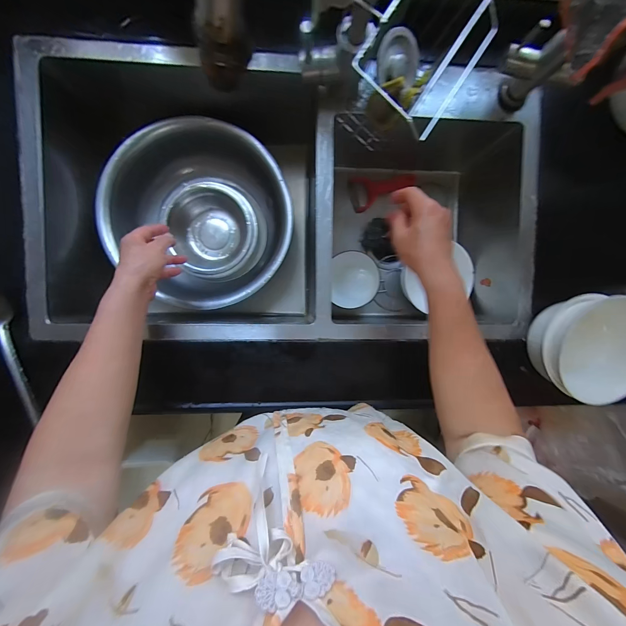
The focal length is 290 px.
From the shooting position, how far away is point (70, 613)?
0.183 meters

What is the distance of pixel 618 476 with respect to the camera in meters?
0.459

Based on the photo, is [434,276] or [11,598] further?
[434,276]

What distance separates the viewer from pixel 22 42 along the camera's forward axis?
39.8cm

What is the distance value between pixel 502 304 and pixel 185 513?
54.2cm

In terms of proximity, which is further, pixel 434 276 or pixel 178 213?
pixel 178 213

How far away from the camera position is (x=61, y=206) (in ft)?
1.506

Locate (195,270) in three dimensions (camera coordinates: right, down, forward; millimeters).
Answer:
(-225, -82, 564)

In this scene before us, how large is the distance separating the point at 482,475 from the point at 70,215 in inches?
26.36

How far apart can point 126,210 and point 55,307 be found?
0.733 feet

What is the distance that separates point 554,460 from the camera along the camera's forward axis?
513 millimetres

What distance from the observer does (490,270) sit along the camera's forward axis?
0.552 meters

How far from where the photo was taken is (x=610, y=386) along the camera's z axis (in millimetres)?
418

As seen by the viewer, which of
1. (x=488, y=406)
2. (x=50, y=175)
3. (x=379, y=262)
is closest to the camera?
(x=488, y=406)

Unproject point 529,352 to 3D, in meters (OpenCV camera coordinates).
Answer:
(0.337, 0.062, 0.459)

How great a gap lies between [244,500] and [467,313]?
0.300 metres

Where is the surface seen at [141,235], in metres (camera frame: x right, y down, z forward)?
(-0.247, -0.112, 0.424)

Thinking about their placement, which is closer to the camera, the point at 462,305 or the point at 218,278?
the point at 462,305

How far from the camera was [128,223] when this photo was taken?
0.567 metres

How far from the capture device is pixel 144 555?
0.739 feet

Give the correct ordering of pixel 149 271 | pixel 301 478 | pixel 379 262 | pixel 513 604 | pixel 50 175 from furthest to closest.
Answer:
pixel 379 262, pixel 50 175, pixel 149 271, pixel 301 478, pixel 513 604

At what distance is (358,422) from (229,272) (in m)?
0.401

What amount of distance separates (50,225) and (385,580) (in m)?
0.579
